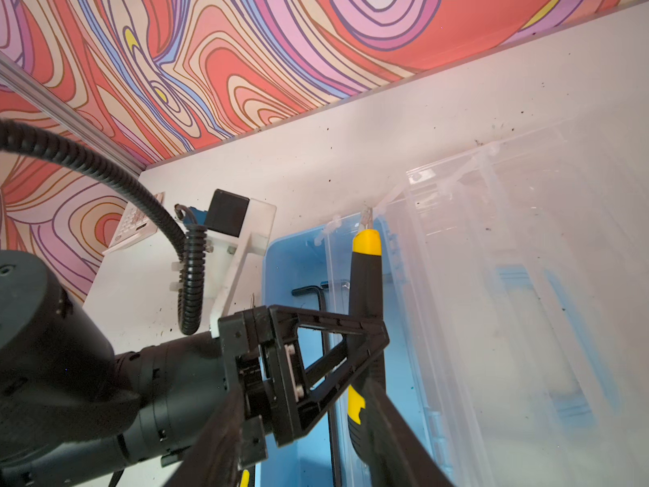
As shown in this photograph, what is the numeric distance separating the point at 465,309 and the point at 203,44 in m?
0.584

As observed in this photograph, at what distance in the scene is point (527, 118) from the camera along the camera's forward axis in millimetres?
367

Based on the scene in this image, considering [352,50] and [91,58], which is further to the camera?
[91,58]

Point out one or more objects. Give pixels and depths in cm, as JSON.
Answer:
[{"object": "yellow-black utility knife", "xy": [366, 278], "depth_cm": 20.4}]

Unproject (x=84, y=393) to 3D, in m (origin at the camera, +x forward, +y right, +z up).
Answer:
(0.104, -0.100, -0.058)

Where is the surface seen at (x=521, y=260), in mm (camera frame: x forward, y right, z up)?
(302, 202, -17)

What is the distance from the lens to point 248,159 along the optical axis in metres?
0.565

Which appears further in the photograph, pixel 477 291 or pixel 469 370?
pixel 477 291

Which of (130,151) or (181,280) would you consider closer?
(181,280)

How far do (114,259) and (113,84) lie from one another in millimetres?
374

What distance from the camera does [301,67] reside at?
1.670 ft

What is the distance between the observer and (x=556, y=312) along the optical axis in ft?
0.895

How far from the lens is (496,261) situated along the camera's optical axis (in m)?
0.310

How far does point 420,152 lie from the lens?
0.407 meters

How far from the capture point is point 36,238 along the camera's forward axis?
56.6 cm

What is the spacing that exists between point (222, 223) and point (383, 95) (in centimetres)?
42.4

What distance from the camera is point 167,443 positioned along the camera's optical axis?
0.135m

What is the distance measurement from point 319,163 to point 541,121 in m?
0.299
